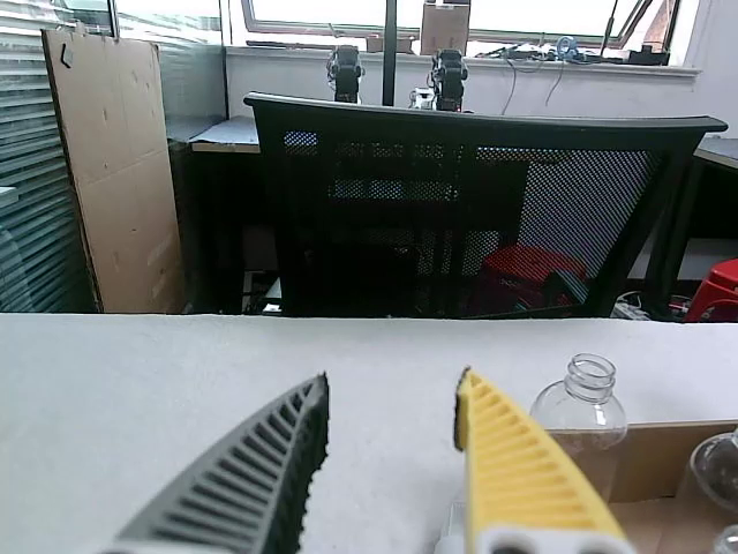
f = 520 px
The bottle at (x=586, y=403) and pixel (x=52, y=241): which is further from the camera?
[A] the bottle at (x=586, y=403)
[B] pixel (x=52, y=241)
B
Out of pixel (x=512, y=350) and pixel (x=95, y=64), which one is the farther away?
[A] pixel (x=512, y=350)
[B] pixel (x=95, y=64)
B
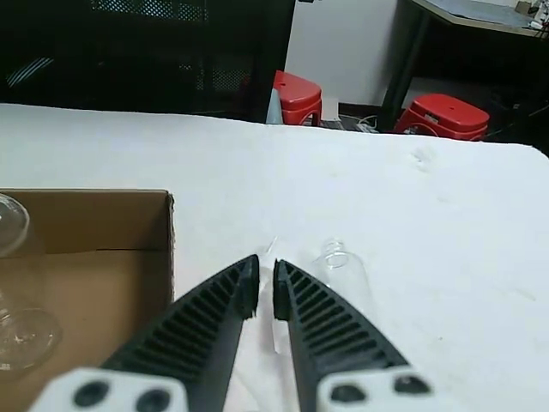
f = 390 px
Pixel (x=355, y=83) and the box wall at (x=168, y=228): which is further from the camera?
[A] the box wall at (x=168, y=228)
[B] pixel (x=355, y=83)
B
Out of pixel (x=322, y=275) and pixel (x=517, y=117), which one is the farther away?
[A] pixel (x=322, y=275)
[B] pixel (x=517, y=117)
B
